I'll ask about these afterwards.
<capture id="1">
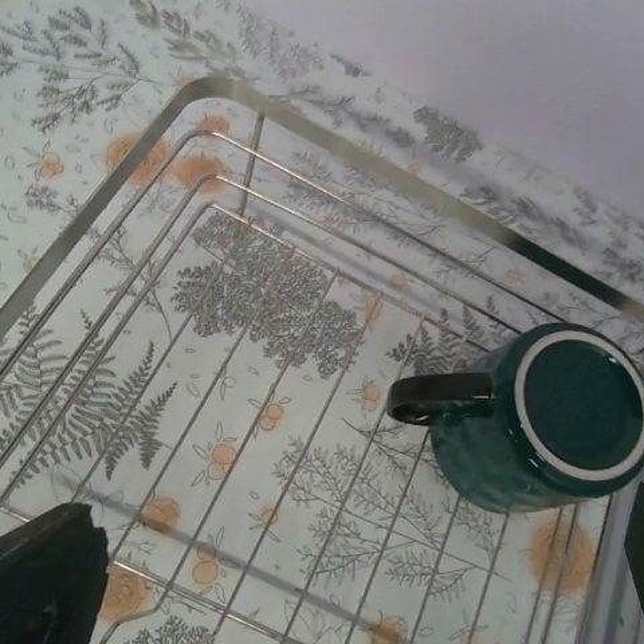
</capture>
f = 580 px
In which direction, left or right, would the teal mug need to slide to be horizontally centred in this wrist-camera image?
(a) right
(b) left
b
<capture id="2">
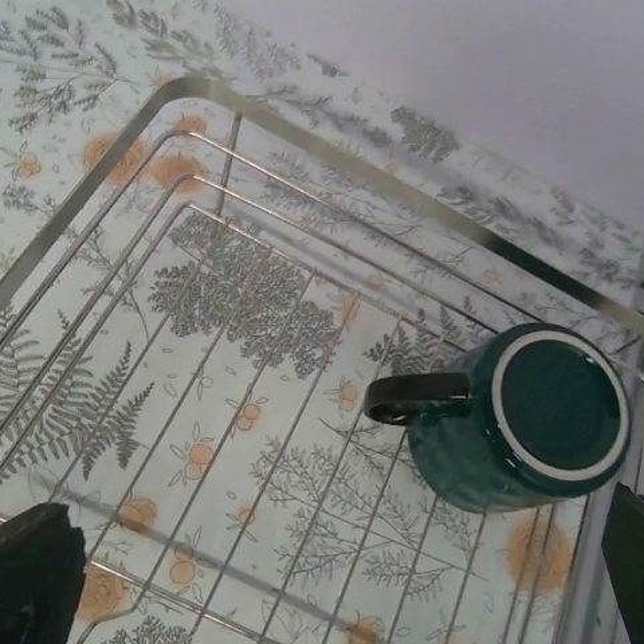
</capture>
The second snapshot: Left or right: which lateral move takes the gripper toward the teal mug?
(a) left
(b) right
b
